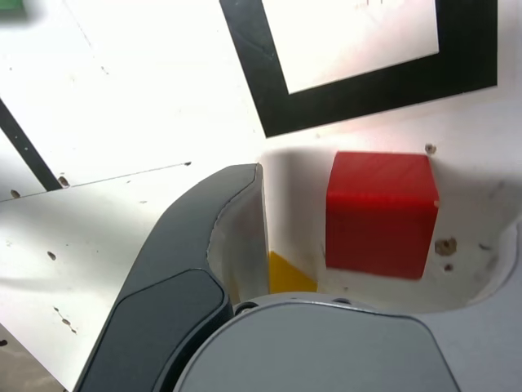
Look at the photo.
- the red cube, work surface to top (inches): 1.6
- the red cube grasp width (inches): 1.5
